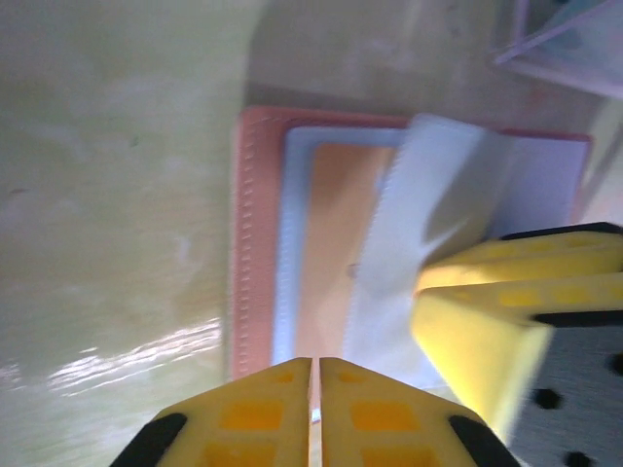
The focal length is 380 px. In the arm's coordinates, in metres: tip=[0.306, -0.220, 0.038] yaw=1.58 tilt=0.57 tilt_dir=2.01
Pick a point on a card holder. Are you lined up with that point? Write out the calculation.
Card holder: pixel (254, 243)
Spot straight below the gripper: (274, 310)
Error right in the picture ≈ -0.006 m
Error up in the picture ≈ 0.022 m
Picture right, in the arm's axes = (cos(yaw), sin(yaw)) = (cos(1.58), sin(1.58)) = (-0.009, 1.000)
Picture up, in the arm's axes = (-sin(yaw), cos(yaw)) = (-1.000, -0.009)
Move = error right · picture right + error up · picture up = -0.006 · (-0.009, 1.000) + 0.022 · (-1.000, -0.009) = (-0.022, -0.006) m
Target = tip + move = (0.306, -0.220) + (-0.022, -0.006) = (0.284, -0.226) m
Distance to move = √((-0.022)² + (-0.006)²) = 0.023 m
Lined up (within 0.02 m)? 0.023 ≥ 0.02, so no
